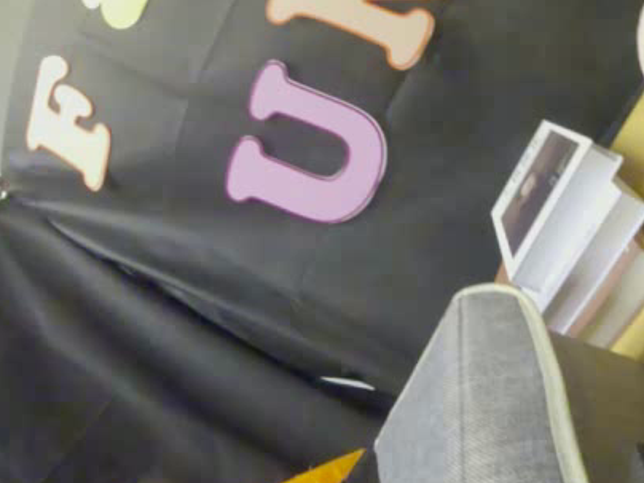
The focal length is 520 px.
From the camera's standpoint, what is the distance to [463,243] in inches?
38.80

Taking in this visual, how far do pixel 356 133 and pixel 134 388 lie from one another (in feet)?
2.27

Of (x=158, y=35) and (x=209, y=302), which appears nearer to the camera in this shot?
(x=158, y=35)

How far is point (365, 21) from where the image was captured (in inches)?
33.83

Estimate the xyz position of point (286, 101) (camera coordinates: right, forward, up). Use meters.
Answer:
(-0.082, 0.974, 0.301)

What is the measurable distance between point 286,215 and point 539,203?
25.51 inches

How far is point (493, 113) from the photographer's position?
0.86 m

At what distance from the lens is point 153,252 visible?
1.18 meters

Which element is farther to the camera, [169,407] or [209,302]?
[209,302]

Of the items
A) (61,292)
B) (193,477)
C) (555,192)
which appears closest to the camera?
(555,192)

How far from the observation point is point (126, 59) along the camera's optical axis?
3.435 feet

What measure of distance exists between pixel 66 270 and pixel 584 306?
1095 mm

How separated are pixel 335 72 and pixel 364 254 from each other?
0.41 m

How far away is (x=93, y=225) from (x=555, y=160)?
108.3 centimetres

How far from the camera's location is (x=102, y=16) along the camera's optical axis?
1026mm

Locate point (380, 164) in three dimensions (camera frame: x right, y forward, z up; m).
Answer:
(0.104, 0.971, 0.164)

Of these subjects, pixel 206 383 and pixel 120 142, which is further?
pixel 120 142

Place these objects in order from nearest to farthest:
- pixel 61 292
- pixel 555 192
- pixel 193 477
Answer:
pixel 555 192
pixel 193 477
pixel 61 292

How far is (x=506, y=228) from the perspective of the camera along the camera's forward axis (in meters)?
0.60

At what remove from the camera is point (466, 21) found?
31.59 inches

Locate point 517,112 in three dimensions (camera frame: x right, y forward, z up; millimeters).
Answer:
(327, 842, 264)

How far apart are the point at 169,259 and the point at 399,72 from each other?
68.0 cm

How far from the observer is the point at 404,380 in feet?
3.60
